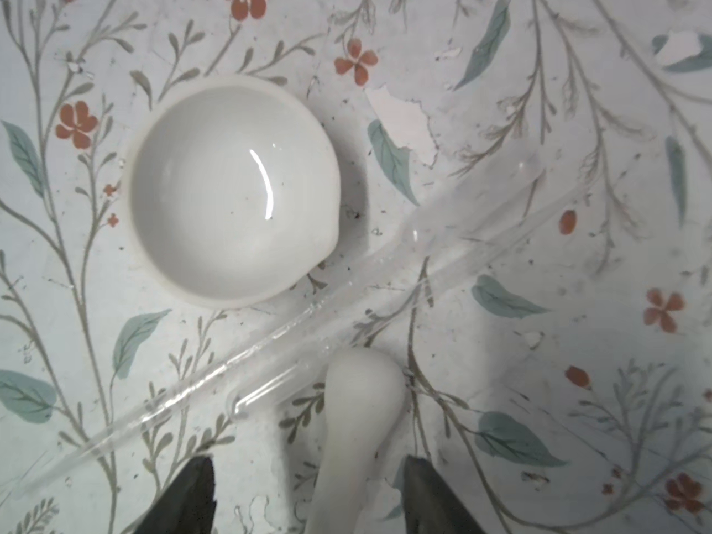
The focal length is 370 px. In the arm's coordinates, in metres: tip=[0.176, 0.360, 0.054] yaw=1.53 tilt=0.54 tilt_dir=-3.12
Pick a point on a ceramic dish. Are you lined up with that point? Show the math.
Ceramic dish: at (233, 192)
Where the gripper would land: (308, 429)
Offset right in the picture ≈ -0.026 m
Offset up in the picture ≈ 0.078 m
Picture right, in the arm's axes = (cos(yaw), sin(yaw)) = (cos(1.53), sin(1.53)) = (0.041, 0.999)
Picture up, in the arm's axes = (-sin(yaw), cos(yaw)) = (-0.999, 0.041)
Move = offset right × picture right + offset up × picture up = -0.026 × (0.041, 0.999) + 0.078 × (-0.999, 0.041) = (-0.079, -0.023) m
New position = tip + move = (0.176, 0.360) + (-0.079, -0.023) = (0.097, 0.337) m
Length of the move = √((-0.079)² + (-0.023)²) = 0.082 m
Lined up (within 0.02 m)? 0.082 ≥ 0.02, so no
